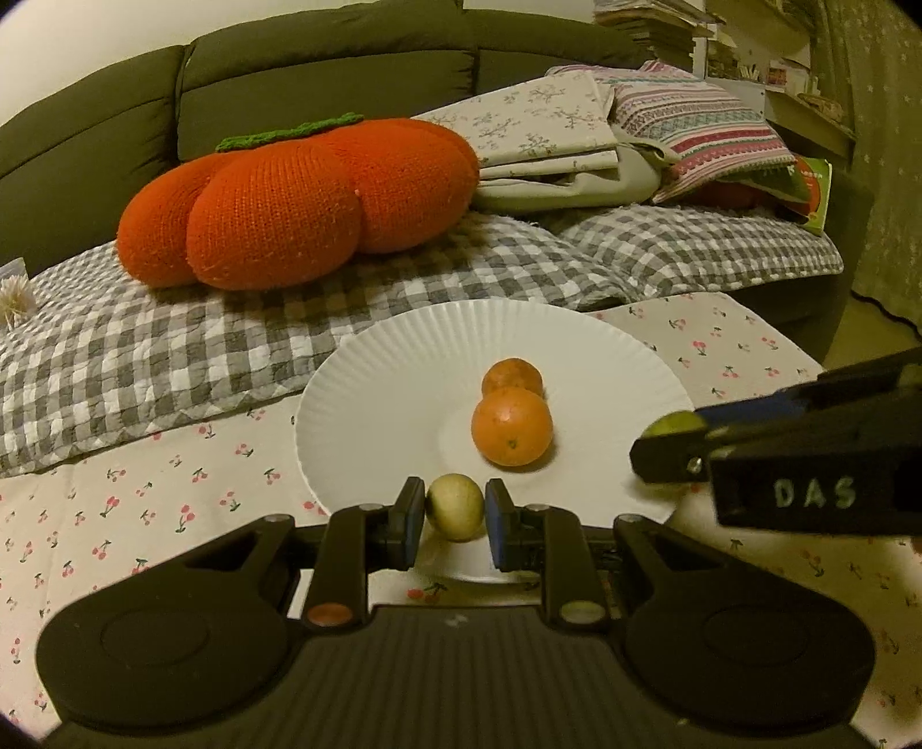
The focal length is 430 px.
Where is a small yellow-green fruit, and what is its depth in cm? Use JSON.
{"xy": [456, 507], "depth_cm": 15.2}
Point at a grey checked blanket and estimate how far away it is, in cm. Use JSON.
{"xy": [173, 346], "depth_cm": 26.2}
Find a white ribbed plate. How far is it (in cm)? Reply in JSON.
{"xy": [381, 392], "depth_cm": 25.2}
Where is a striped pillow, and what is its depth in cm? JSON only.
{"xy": [709, 133], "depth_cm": 44.9}
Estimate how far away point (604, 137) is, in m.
0.441
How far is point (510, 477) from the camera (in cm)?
22.3
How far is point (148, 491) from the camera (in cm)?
21.4
